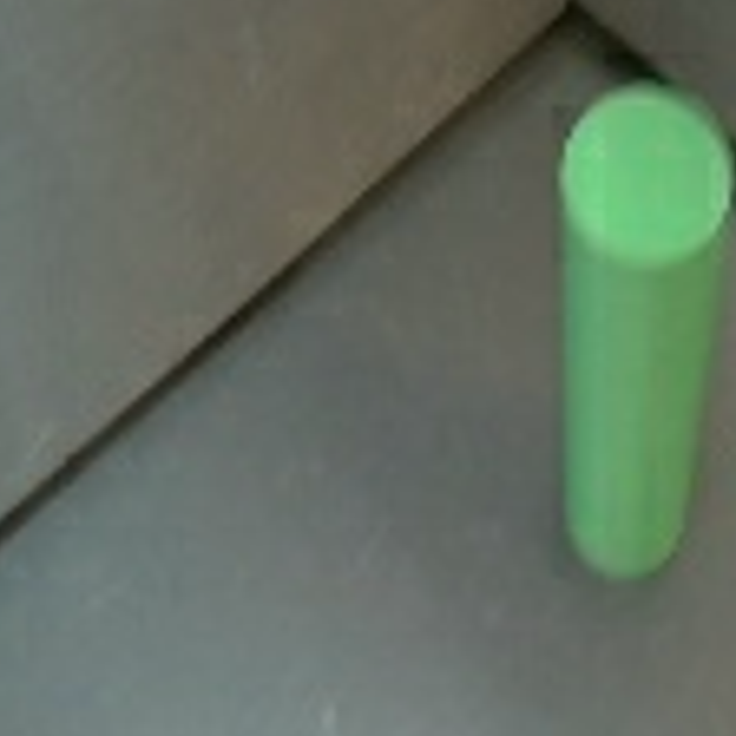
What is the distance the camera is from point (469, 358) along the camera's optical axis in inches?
11.74

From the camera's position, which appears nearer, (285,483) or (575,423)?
(575,423)

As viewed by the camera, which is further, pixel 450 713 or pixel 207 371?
pixel 207 371

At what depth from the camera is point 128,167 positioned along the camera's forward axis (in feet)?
0.964

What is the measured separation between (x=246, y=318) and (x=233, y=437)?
31mm

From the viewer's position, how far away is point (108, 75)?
11.41 inches

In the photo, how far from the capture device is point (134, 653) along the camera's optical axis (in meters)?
0.277

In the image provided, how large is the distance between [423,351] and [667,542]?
0.084 meters

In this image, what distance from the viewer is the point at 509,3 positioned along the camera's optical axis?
33.4 centimetres

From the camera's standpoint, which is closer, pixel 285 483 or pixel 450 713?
pixel 450 713

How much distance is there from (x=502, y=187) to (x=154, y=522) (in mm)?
128

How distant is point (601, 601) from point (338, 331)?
9.9 centimetres

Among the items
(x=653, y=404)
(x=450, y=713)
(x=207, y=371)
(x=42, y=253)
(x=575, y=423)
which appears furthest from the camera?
(x=207, y=371)

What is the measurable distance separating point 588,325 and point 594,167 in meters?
0.024

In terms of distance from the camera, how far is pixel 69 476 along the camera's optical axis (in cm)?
30.2

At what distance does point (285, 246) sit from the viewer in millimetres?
312

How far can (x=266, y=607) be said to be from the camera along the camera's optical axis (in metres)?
0.276

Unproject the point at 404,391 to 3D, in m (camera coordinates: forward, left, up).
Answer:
(0.297, -0.011, -0.005)

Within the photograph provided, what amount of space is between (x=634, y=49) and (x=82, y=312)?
0.594ft

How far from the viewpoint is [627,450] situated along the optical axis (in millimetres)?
220

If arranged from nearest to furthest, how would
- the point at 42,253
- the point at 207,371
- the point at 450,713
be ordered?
1. the point at 450,713
2. the point at 42,253
3. the point at 207,371

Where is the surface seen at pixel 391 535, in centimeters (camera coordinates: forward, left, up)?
(27.9, -0.7, -3.3)

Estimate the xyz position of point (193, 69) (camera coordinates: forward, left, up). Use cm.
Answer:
(29.8, 4.8, 6.4)
